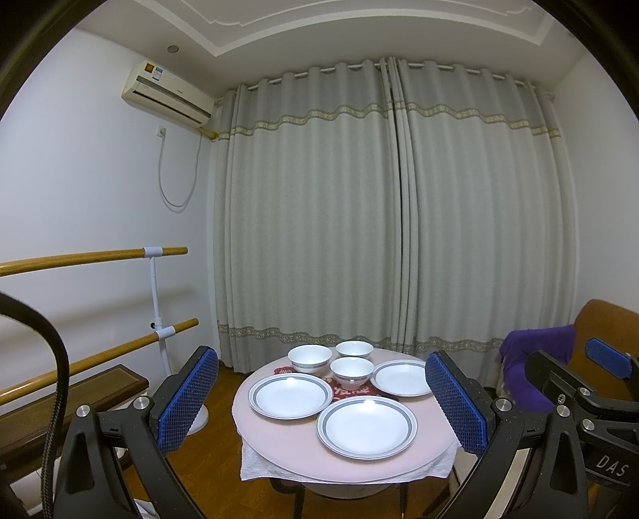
What's the depth to the spot at column 314, row 465?
A: 0.69m B: 0.33m
B
depth of the spot at column 99, row 323
A: 1.76m B: 0.97m
B
how far apart the spot at column 207, row 229 and the spot at column 191, row 121
A: 1.48m B: 0.91m C: 0.57m
B
Give me the range from the camera to the spot at column 207, row 229.
A: 0.88m B: 1.30m C: 1.93m D: 2.85m
C
